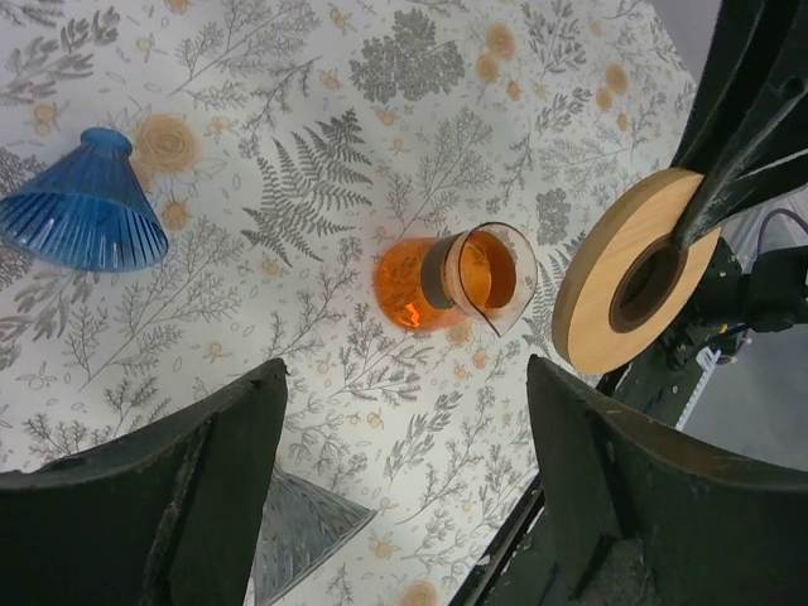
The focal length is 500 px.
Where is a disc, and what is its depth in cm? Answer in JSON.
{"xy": [647, 296], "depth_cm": 28.3}
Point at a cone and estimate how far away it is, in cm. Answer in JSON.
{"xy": [82, 215], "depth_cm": 34.5}
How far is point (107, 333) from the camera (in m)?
0.35
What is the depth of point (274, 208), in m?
0.41
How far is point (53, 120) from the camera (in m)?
0.35
